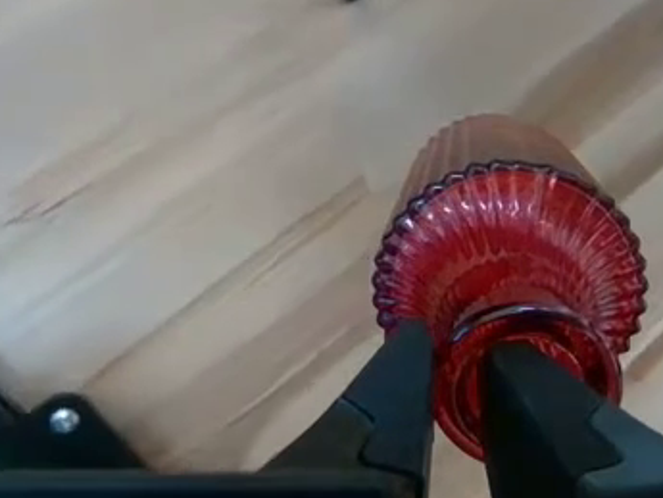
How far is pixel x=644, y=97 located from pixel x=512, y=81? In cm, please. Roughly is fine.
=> My estimate is 9cm.
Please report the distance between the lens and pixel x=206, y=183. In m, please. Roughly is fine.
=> It's 0.27m away.
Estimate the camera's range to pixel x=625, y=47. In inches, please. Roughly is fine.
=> 13in, roughly.
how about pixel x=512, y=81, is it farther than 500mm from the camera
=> No
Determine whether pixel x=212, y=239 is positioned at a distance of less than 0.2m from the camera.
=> No
